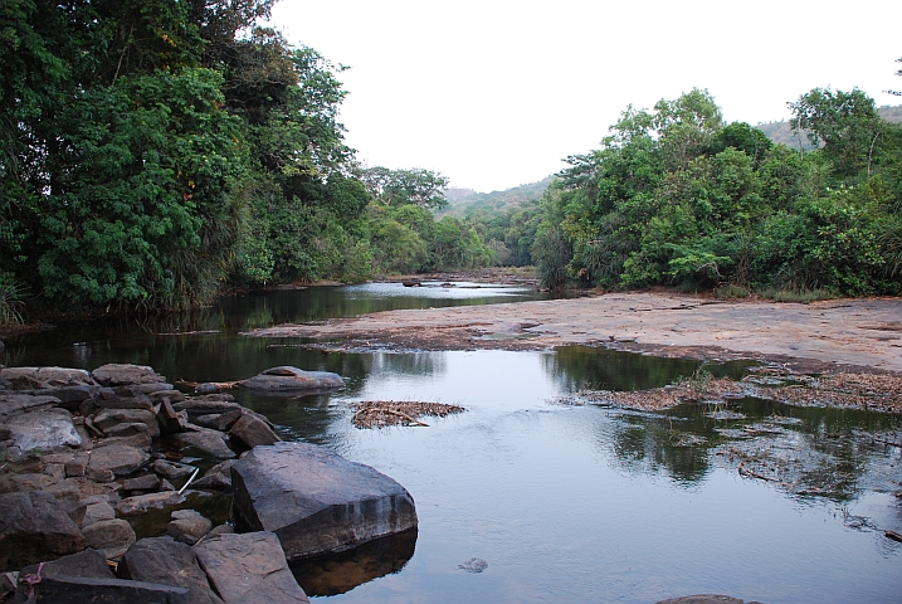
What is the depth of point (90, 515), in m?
5.438
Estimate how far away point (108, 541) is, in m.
5.020
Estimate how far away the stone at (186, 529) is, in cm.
530.1
